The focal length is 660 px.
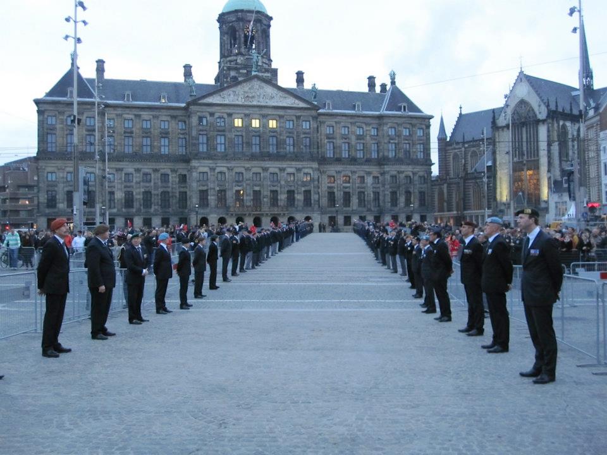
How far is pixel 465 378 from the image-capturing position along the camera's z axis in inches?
301

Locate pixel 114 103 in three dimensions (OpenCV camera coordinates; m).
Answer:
(-22.52, -14.70, 78.94)

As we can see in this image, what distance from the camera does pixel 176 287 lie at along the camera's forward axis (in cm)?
1912

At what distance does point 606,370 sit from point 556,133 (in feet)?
252

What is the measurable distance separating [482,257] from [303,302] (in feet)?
17.9

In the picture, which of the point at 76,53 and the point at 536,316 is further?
the point at 76,53

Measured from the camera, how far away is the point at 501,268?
9484 mm

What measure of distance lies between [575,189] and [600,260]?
1178 cm

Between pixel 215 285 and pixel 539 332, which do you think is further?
pixel 215 285

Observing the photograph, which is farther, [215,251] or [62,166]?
[62,166]

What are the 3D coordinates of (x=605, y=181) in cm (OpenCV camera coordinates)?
(2733, -421, 6009)

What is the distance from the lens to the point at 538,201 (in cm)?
7994

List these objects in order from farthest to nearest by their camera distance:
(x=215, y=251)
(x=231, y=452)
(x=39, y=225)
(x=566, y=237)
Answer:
(x=39, y=225)
(x=566, y=237)
(x=215, y=251)
(x=231, y=452)

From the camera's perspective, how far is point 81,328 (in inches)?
470

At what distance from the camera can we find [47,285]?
946 cm

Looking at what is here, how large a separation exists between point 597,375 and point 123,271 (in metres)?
9.92

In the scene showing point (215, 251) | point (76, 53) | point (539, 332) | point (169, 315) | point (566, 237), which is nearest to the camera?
point (539, 332)

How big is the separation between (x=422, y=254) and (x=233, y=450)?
33.5ft

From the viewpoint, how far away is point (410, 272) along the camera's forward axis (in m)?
18.5

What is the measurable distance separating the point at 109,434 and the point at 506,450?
3248mm

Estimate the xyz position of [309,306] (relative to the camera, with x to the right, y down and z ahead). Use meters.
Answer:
(0.13, 1.73, 14.51)

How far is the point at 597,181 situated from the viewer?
64.9 meters

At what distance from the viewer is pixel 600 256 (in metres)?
20.6
